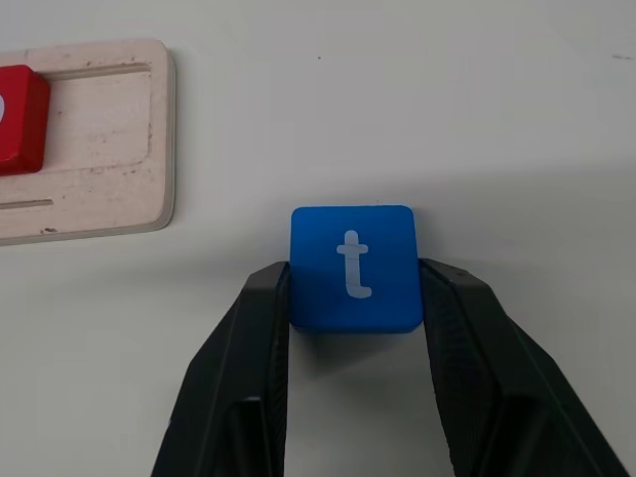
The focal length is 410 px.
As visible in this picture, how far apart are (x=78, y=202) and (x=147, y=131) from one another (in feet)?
0.092

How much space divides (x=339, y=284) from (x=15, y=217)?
0.301 ft

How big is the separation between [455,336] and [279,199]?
6.4 centimetres

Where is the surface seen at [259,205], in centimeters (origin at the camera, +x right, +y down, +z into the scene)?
(-1.7, -0.9, 11.6)

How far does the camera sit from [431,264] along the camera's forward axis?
9.3 centimetres

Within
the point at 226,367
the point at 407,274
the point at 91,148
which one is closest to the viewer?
the point at 226,367

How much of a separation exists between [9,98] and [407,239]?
0.119 metres

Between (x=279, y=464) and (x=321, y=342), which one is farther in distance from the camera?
(x=321, y=342)

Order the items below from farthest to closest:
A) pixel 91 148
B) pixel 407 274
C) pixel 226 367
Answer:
pixel 91 148, pixel 407 274, pixel 226 367

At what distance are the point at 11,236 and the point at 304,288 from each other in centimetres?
8.4

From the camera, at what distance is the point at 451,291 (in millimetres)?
76

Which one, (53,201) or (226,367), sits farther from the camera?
(53,201)

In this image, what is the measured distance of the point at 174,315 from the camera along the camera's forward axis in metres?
0.108

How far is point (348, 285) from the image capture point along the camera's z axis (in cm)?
9.7

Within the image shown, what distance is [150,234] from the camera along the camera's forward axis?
0.375ft

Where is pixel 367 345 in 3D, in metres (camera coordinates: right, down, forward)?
(0.013, 0.028, 0.105)

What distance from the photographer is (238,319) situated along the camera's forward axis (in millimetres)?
70

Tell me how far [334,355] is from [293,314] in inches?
0.81

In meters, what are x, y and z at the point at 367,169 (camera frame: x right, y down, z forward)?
(0.015, -0.020, 0.120)

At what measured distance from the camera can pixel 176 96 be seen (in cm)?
12.5

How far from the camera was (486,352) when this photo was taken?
6.4cm

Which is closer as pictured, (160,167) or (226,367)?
(226,367)

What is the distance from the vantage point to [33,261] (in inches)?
4.45
